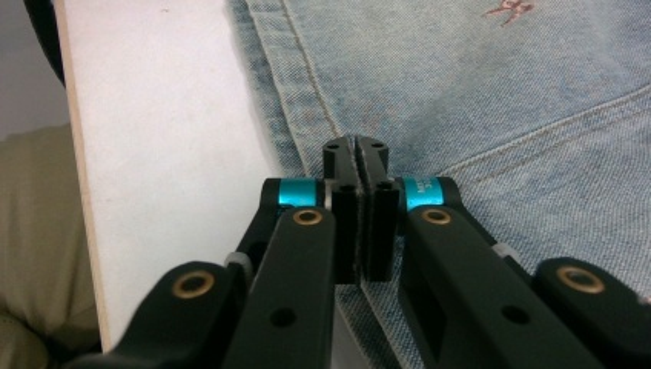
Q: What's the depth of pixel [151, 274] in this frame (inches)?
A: 4.2 inches
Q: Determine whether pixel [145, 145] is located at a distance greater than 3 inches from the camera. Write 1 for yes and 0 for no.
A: 1
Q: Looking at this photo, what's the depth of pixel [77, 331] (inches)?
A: 9.4 inches
